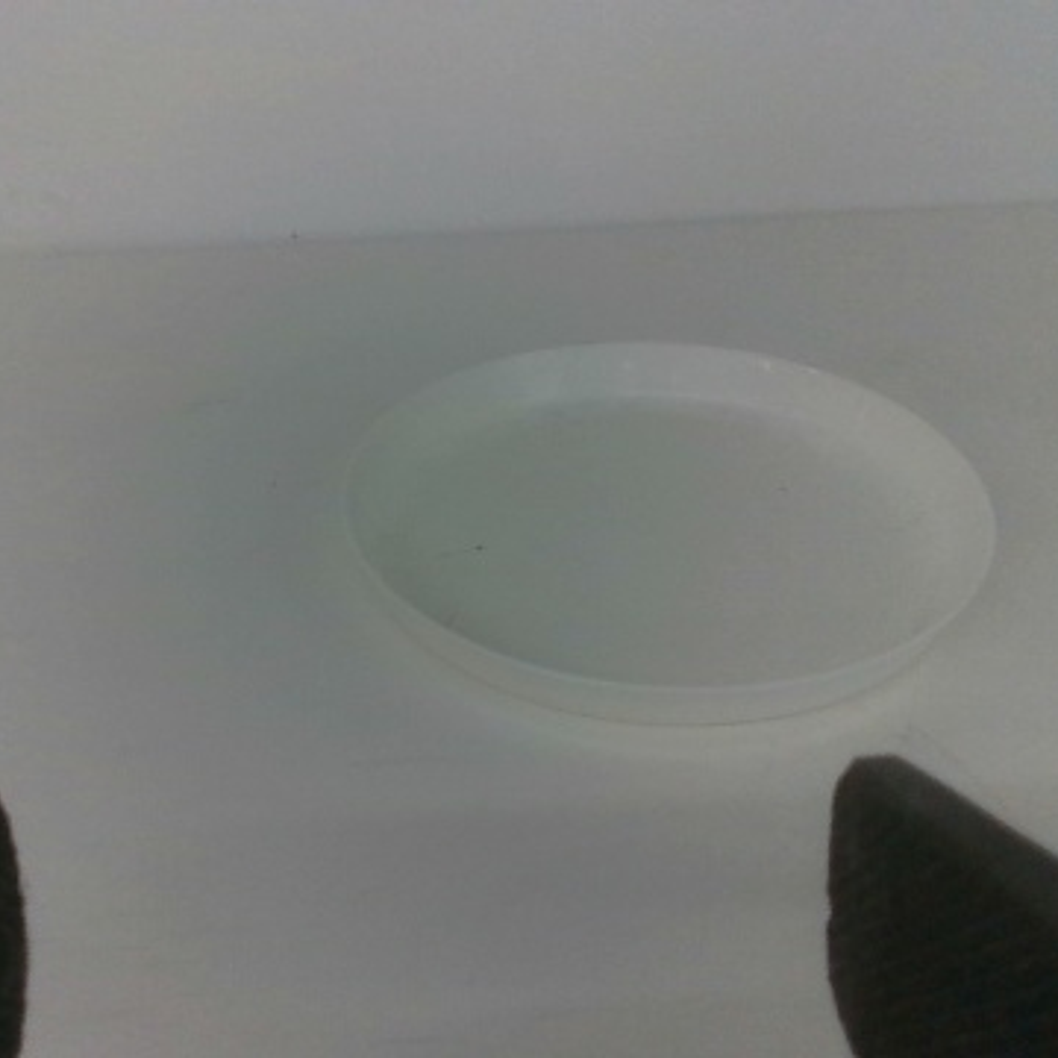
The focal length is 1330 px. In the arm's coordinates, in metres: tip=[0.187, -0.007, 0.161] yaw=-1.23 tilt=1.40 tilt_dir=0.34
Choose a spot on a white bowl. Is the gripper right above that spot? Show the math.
White bowl: at (671, 530)
Where the gripper would land: below the image
Error right in the image ≈ 0.080 m
Error up in the image ≈ 0.259 m
Image right, in the arm's axes = (cos(yaw), sin(yaw)) = (cos(-1.23), sin(-1.23)) = (0.334, -0.942)
Image up, in the arm's axes = (-sin(yaw), cos(yaw)) = (0.942, 0.334)
Move = error right × image right + error up × image up = 0.080 × (0.334, -0.942) + 0.259 × (0.942, 0.334) = (0.271, 0.011) m
Target = tip + move = (0.187, -0.007) + (0.271, 0.011) = (0.458, 0.004) m
Length of the move = √(0.271² + 0.011²) = 0.271 m
Lined up (within 0.02 m)? 0.271 ≥ 0.02, so no
